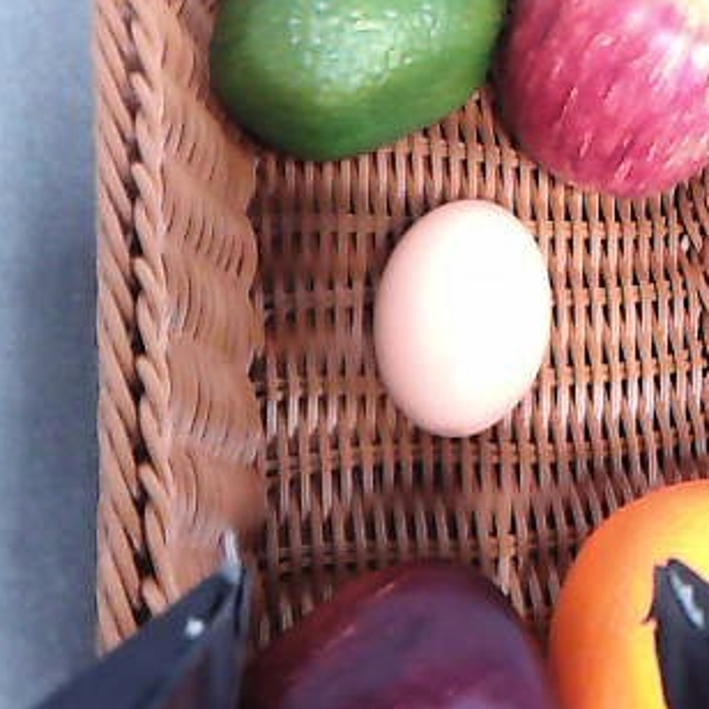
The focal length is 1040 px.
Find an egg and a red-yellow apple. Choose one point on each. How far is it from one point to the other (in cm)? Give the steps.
Egg: at (463, 300), depth ≈ 24.4 cm
Red-yellow apple: at (652, 17), depth ≈ 24.7 cm
Offset in the image plane ≈ 8.0 cm
Depth offset = 24.7 - 24.4 = 0.3 cm
Straight-line distance = √(offset in the image plane² + depth offset²) = √(8.0² + 0.3²) = 8.0 cm
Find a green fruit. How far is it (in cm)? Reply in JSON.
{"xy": [355, 35], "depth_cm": 24.5}
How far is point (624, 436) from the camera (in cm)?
28.8
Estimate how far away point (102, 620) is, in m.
0.190
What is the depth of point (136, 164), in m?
0.217
